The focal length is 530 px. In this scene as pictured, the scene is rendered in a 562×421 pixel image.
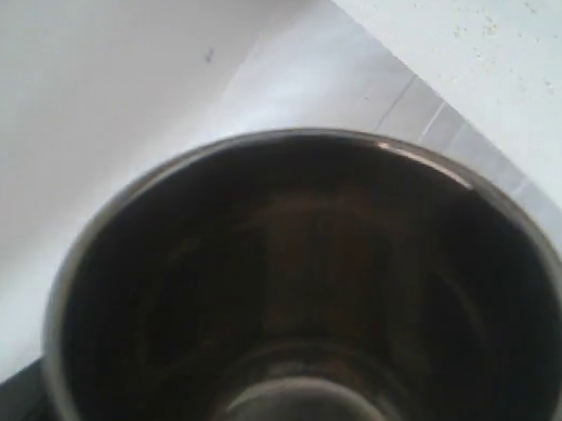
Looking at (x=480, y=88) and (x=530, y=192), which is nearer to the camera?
(x=480, y=88)

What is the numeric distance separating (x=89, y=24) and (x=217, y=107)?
0.129 metres

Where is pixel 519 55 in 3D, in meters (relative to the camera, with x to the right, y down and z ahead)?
(0.163, -0.106, 0.358)

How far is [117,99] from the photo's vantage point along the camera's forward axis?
482 mm

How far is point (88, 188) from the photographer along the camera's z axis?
0.492 metres

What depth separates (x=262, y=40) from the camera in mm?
509

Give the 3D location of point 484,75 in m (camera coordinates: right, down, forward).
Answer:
(0.162, -0.108, 0.418)

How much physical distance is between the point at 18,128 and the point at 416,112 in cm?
39.1

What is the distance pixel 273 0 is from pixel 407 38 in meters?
0.141

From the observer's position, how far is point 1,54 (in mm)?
448

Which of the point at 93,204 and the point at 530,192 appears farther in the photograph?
the point at 530,192

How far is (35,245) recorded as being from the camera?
48.9 cm

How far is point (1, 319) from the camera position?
0.496m

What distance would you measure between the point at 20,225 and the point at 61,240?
36 mm

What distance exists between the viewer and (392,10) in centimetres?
40.9

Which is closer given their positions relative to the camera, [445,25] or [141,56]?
[445,25]

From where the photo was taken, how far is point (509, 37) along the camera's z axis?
0.345m
